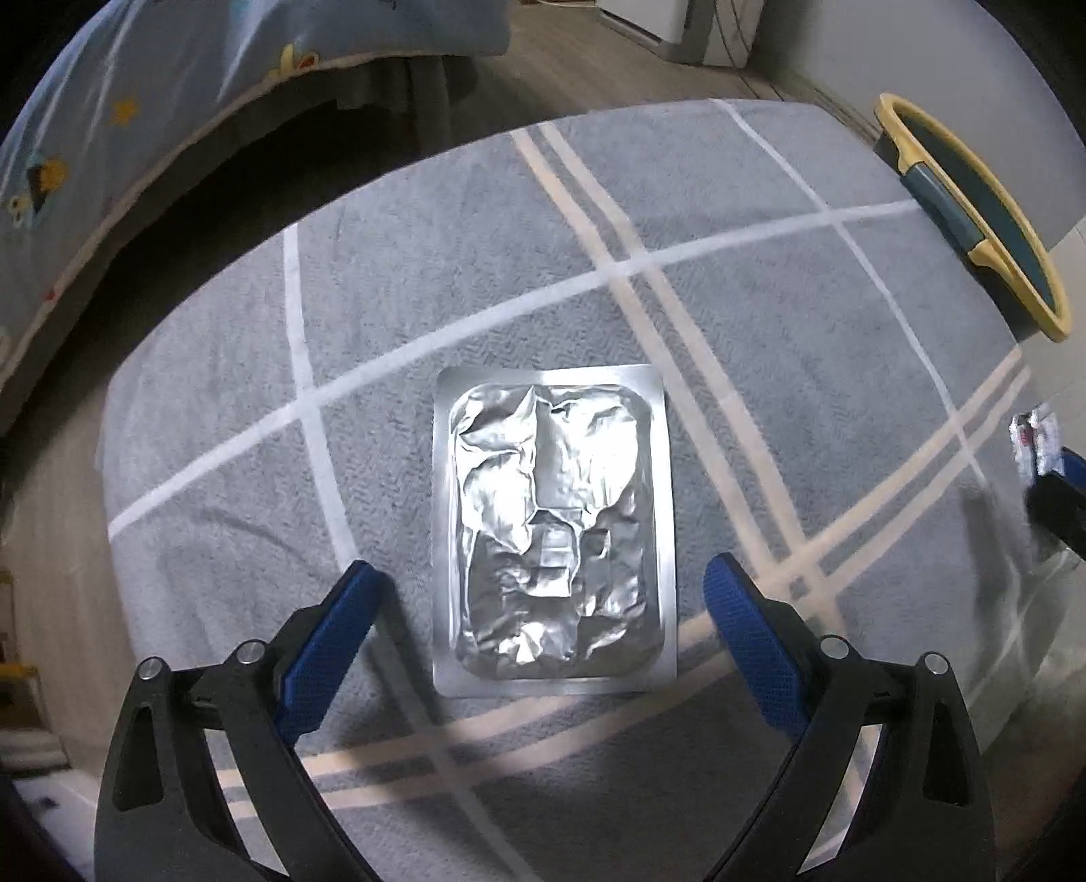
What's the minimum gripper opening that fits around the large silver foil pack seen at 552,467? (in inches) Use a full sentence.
The width across the large silver foil pack seen at 552,467 works out to 2.7 inches.
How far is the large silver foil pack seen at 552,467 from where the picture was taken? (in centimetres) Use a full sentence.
The large silver foil pack seen at 552,467 sits 11.3 centimetres from the camera.
